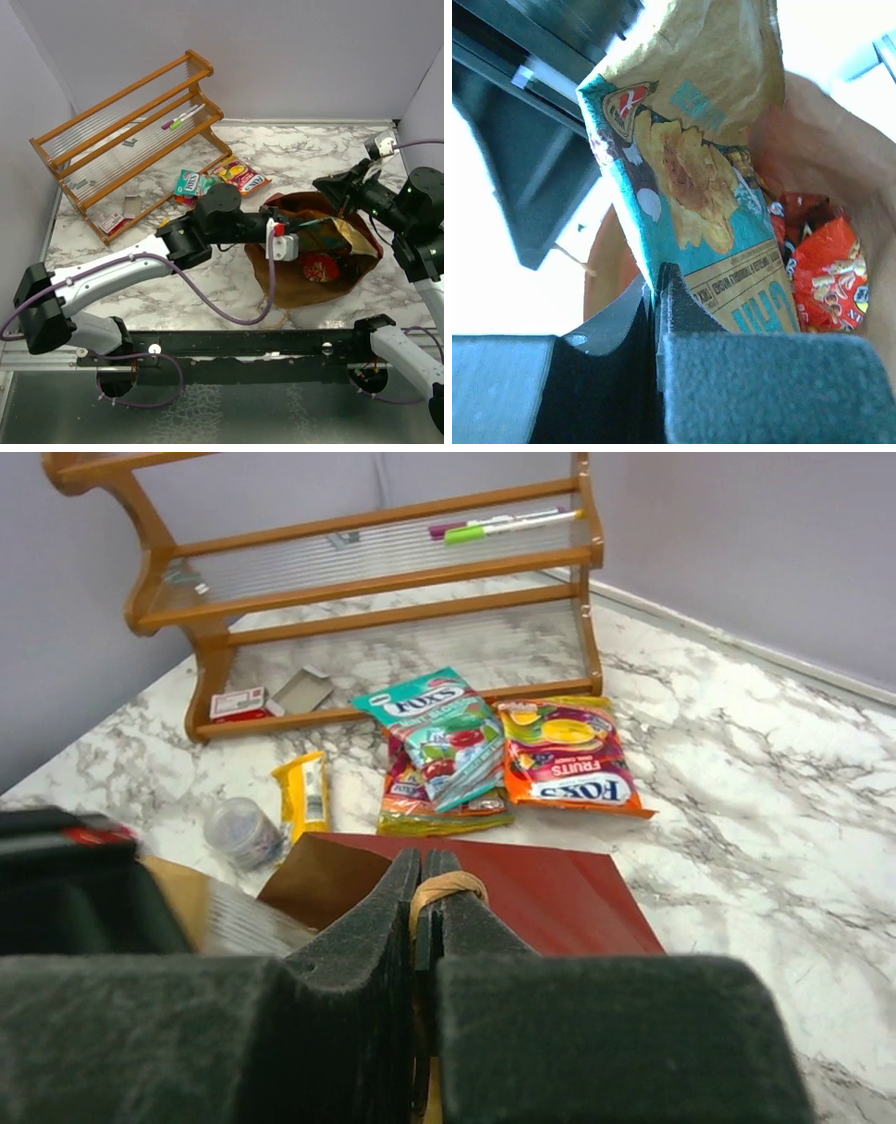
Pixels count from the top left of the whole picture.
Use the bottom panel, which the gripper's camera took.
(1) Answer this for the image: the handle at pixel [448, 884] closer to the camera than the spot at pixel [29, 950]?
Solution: Yep.
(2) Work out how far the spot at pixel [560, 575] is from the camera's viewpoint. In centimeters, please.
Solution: Approximately 73.7 centimeters.
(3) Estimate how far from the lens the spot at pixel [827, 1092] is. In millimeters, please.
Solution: Estimated at 384 millimeters.
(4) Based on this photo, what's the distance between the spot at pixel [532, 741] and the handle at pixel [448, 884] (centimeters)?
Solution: It's about 44.5 centimeters.
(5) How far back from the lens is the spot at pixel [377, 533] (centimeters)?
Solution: 60.3 centimeters.
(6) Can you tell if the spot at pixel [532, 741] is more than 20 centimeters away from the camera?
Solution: Yep.
